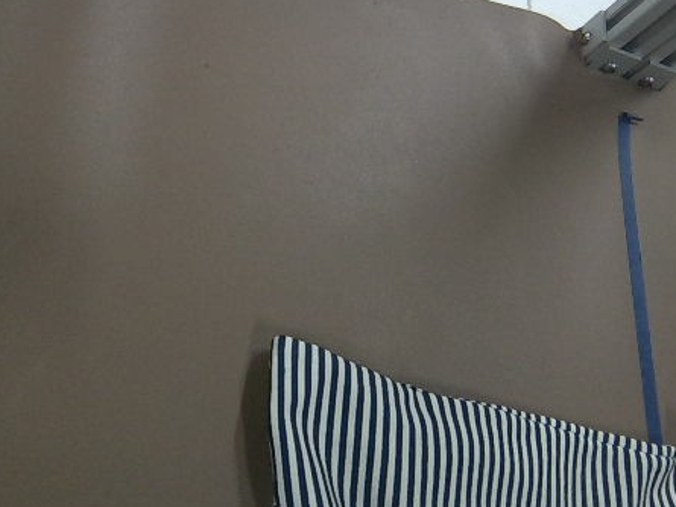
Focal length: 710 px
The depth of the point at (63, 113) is 13.1 inches.
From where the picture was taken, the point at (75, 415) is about 11.5 inches away.
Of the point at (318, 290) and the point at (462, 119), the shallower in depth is the point at (318, 290).
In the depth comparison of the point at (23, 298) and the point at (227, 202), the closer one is the point at (23, 298).
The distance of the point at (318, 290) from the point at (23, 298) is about 5.4 inches.
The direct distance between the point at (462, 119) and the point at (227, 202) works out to 6.4 inches.
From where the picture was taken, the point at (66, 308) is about 12.0 inches away.
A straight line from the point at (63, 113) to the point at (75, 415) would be 5.6 inches long.
